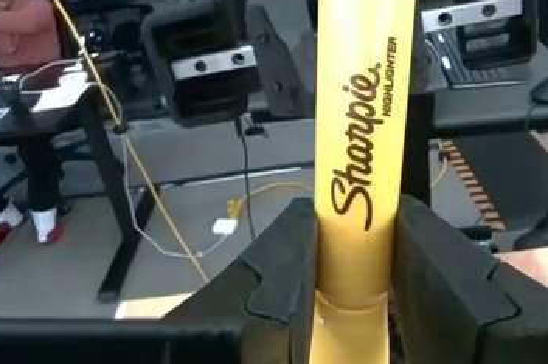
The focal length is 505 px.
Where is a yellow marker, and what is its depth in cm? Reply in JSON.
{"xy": [365, 77], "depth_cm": 8.4}
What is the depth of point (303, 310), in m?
0.07
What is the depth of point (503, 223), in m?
1.90
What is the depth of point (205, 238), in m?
2.16
